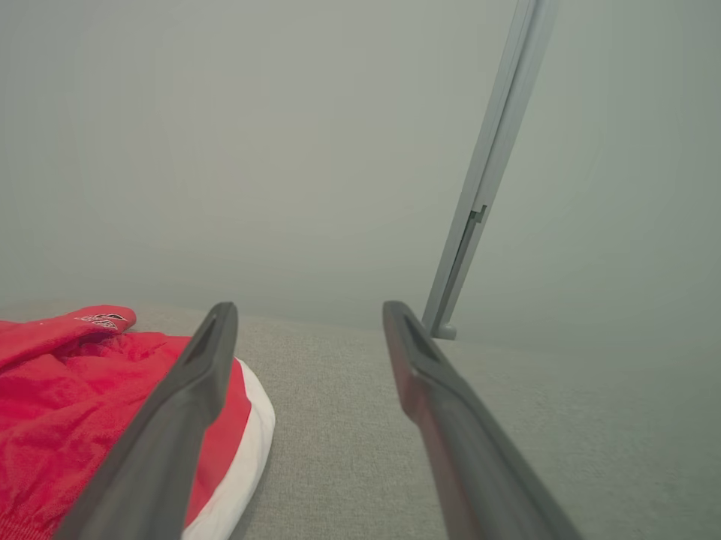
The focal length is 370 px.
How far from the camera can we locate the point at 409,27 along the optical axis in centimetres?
59.1

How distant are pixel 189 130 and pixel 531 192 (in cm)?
63.8

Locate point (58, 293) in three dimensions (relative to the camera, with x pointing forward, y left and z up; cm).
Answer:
(67.6, 60.6, -4.9)

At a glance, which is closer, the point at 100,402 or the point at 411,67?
the point at 100,402

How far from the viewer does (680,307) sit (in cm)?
89.9

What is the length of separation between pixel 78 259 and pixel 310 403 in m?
0.619

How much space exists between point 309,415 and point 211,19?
0.593 m

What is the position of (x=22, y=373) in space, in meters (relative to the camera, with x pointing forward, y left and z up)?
(0.190, 0.194, -0.060)

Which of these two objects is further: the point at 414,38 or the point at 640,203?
the point at 640,203

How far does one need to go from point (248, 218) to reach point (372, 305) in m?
0.309

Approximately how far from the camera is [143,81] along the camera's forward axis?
0.557 meters

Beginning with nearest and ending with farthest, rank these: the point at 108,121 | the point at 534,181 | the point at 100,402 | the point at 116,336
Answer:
1. the point at 100,402
2. the point at 116,336
3. the point at 108,121
4. the point at 534,181

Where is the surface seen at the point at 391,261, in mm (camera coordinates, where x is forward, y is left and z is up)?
(754, -59, 17)

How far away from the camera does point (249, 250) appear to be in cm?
70.1

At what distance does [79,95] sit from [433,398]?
0.740 m

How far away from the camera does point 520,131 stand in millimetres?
696

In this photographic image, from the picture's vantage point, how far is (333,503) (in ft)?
0.793

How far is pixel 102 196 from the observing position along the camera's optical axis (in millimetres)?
617

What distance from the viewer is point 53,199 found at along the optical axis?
607mm

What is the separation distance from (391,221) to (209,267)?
36.4 cm

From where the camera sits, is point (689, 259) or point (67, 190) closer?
point (67, 190)

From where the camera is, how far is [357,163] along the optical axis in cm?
66.6

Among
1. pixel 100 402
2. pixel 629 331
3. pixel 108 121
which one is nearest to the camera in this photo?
pixel 100 402
